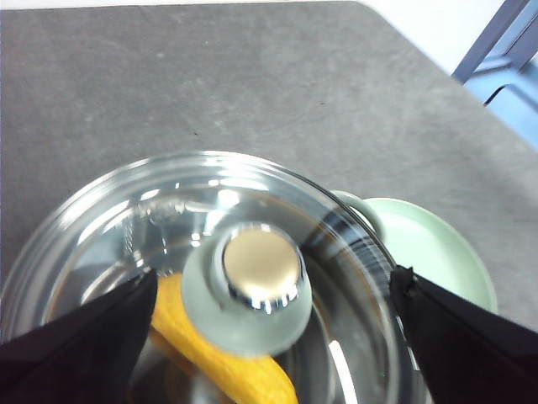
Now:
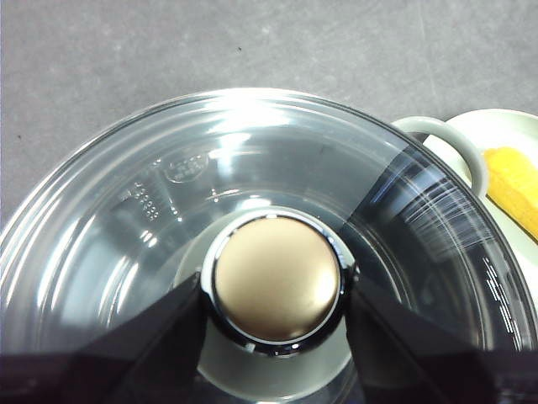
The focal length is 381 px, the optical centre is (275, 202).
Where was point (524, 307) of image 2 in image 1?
hidden
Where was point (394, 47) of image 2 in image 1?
[315, 148]
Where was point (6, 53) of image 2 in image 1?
out of view
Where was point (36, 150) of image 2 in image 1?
[0, 195]
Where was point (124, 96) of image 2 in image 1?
[92, 158]
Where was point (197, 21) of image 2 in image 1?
[161, 108]
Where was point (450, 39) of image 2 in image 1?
[355, 147]
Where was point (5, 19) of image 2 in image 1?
out of view
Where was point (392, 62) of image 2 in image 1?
[313, 158]
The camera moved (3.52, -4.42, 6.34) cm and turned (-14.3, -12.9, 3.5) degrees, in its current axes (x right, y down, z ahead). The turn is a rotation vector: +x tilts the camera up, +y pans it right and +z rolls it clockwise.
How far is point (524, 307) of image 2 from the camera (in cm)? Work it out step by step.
Match in image 1: hidden, so can't triangulate
Estimated depth: about 16.9 cm
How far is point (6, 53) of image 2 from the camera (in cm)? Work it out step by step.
Match in image 1: out of view, so can't triangulate
Estimated depth: about 39.3 cm
